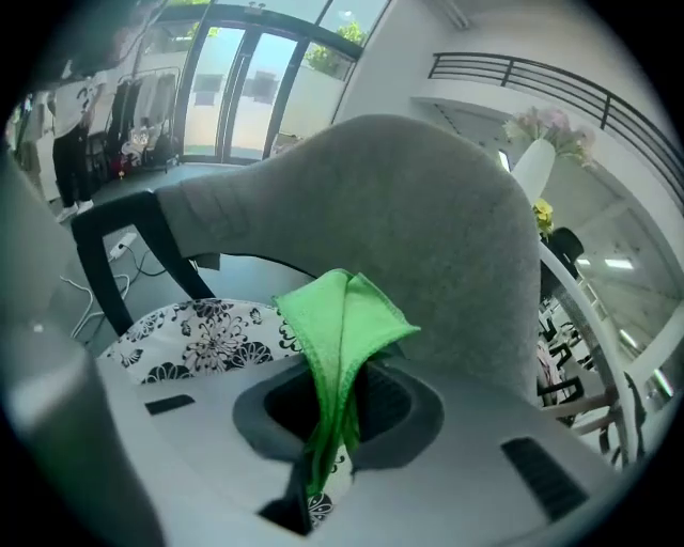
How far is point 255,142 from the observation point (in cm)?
193.7

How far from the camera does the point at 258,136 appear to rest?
188.9 cm

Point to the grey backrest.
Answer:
(417, 225)

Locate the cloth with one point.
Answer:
(342, 322)

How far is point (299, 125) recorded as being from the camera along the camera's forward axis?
210.4 cm

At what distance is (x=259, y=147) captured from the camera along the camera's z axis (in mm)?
2002

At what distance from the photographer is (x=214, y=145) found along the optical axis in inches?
65.74

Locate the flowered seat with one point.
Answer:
[204, 326]
